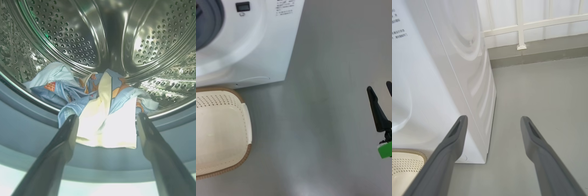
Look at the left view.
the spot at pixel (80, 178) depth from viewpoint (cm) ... 16.3
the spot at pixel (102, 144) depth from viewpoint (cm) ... 17.7
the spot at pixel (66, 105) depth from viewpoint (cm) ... 18.1
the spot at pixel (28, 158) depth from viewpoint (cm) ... 14.1
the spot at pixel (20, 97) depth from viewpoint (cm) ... 17.8
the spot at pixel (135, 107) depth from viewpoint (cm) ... 21.4
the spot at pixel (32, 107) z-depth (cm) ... 17.8
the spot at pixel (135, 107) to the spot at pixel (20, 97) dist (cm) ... 15.1
